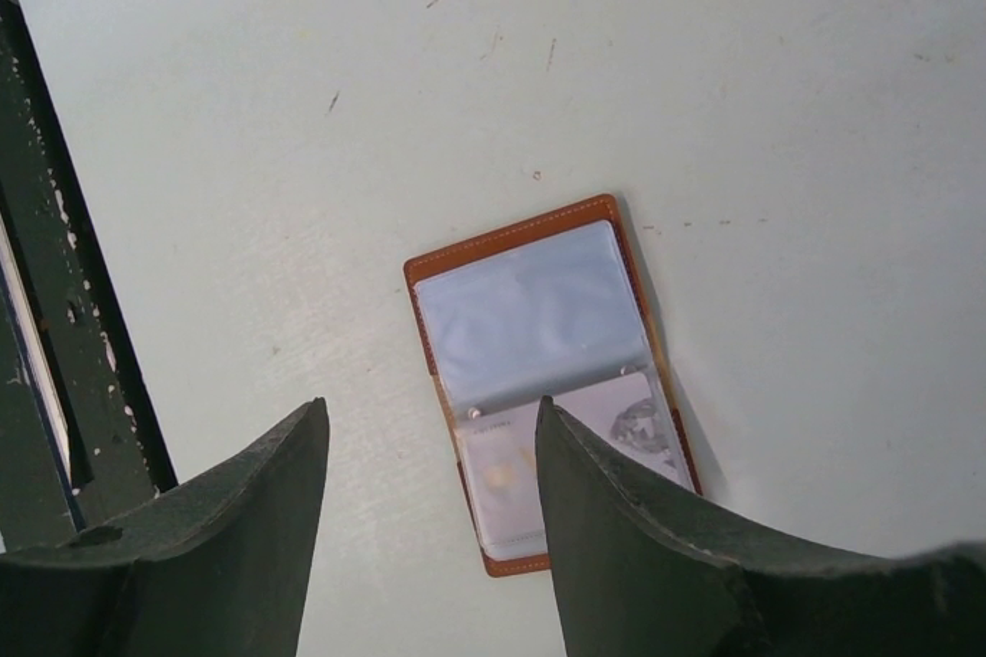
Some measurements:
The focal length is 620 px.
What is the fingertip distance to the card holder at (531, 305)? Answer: approximately 0.144 m
